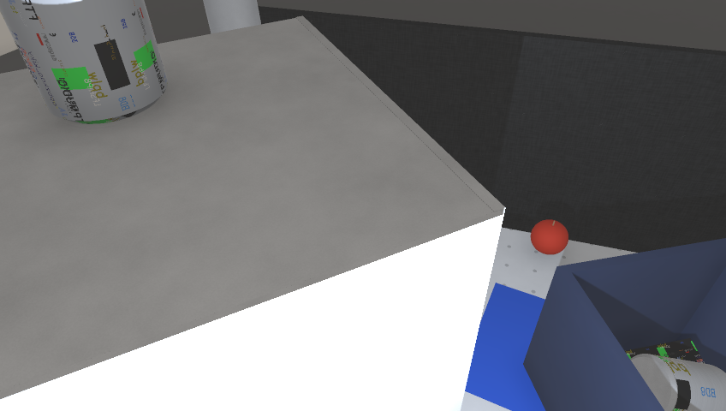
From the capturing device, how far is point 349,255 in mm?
252

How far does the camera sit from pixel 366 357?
0.983 ft

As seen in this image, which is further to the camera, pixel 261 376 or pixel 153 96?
pixel 153 96

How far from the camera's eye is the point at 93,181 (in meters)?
0.302

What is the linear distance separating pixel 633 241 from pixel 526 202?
26.3 cm

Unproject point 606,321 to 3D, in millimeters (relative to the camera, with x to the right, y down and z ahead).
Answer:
(341, 163, 706)

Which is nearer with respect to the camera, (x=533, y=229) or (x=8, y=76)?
(x=8, y=76)

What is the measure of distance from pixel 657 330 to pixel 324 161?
0.674 m

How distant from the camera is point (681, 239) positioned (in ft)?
3.770

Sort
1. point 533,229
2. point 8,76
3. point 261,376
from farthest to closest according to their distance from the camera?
point 533,229, point 8,76, point 261,376

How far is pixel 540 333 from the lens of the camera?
69.1cm

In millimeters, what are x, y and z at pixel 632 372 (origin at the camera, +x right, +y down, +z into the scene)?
(274, 169, 512)

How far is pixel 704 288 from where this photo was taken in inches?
27.56

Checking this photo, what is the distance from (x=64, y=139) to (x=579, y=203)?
1089 mm

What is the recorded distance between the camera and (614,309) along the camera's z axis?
0.689 meters

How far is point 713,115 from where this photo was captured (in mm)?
955

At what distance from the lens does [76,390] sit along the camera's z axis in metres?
0.212

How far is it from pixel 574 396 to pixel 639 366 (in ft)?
0.278

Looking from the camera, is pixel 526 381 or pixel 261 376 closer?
pixel 261 376

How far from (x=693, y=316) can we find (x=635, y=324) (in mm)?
95

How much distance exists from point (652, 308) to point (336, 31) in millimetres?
785

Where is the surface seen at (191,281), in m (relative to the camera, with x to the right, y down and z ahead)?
(-0.082, 0.036, 0.241)

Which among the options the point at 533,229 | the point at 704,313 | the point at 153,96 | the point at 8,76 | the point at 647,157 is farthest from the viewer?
the point at 647,157
